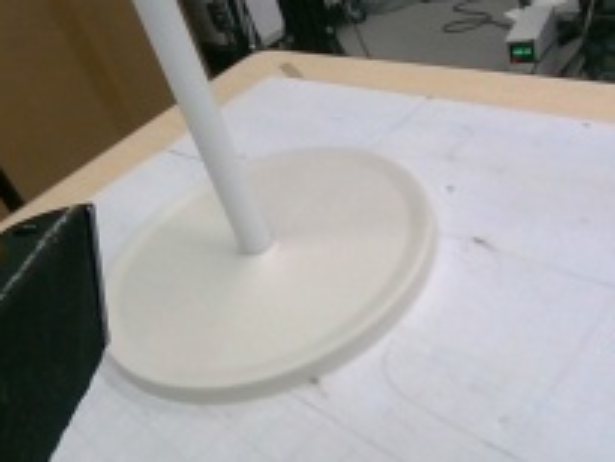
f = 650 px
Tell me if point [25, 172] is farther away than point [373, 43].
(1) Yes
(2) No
(2) No
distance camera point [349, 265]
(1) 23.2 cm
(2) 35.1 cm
(2) 35.1 cm
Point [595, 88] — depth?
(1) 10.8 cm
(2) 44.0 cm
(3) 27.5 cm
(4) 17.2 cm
(2) 44.0 cm
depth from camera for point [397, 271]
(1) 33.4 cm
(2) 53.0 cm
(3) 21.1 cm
(1) 33.4 cm
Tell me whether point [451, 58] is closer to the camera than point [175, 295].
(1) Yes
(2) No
(2) No
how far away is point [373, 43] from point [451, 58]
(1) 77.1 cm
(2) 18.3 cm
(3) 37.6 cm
(3) 37.6 cm
